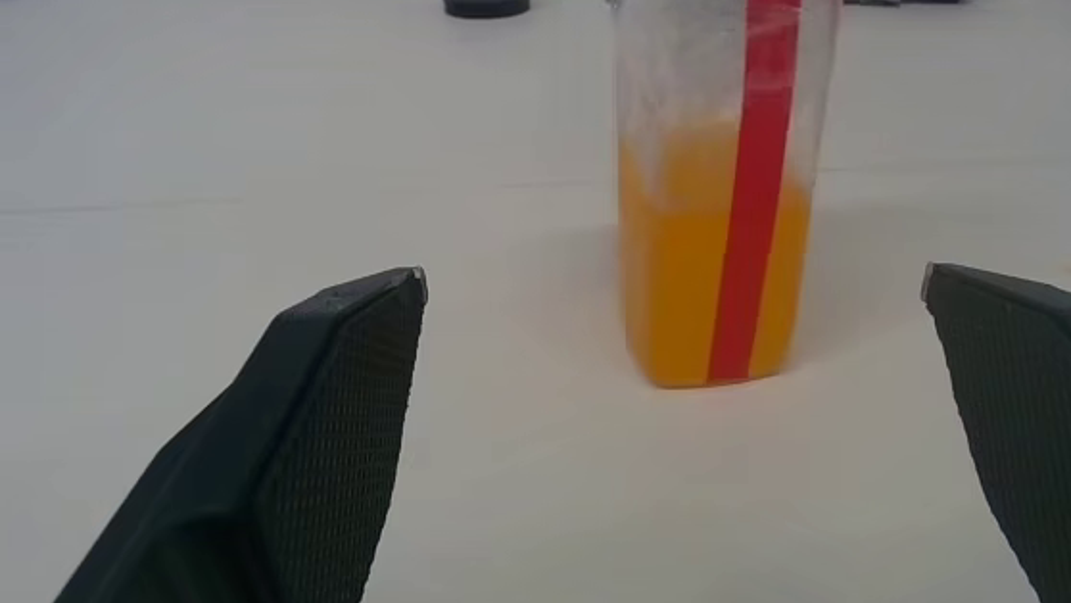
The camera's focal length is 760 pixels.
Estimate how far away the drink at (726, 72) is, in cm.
17.8
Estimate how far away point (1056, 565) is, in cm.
7.4
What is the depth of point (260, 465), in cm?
6.0
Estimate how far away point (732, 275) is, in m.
0.190
